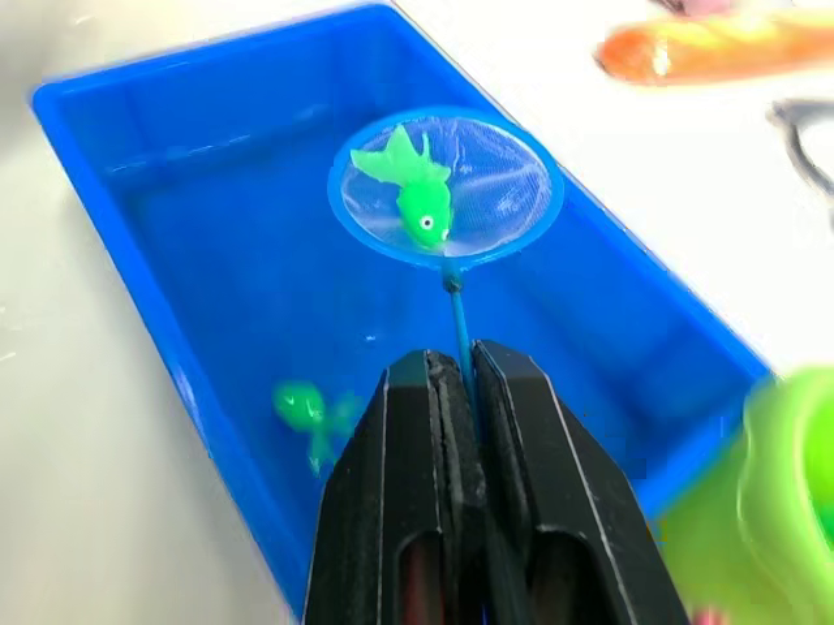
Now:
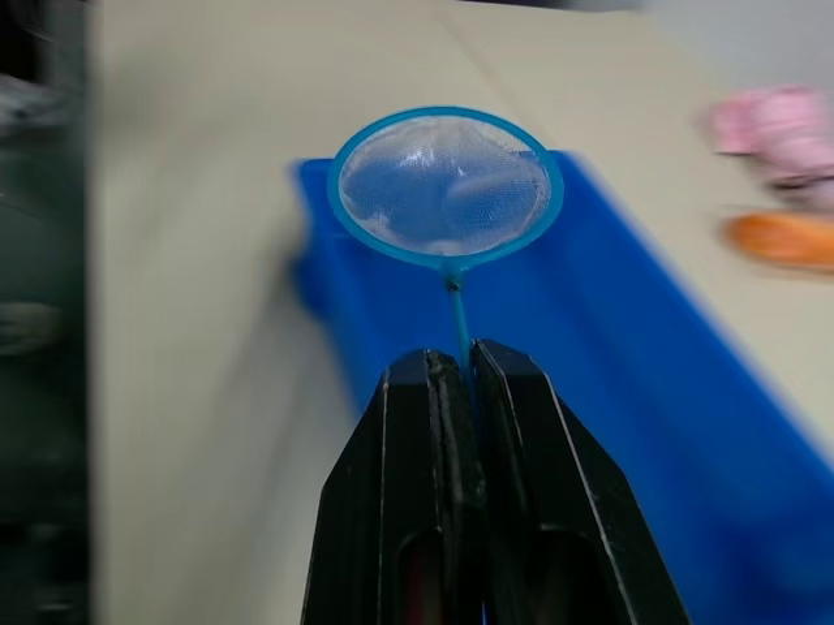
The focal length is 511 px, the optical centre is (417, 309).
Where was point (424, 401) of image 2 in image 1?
on the gripper
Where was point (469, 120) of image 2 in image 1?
moved
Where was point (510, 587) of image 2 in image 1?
on the gripper
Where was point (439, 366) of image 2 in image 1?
on the gripper
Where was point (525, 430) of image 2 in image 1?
on the gripper
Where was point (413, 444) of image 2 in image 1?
on the gripper
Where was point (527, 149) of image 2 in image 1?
moved
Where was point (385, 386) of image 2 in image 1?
on the gripper
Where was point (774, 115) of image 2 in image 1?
out of view
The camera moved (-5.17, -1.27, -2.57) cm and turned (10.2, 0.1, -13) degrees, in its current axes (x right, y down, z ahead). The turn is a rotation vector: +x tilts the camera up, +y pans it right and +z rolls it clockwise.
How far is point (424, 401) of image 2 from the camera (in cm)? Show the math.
Match in image 1: it moves with the camera, so can't triangulate
Estimated depth ≈ 7.1 cm
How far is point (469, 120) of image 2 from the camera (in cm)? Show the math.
Match in image 1: it moved, so can't triangulate
Estimated depth ≈ 18.1 cm
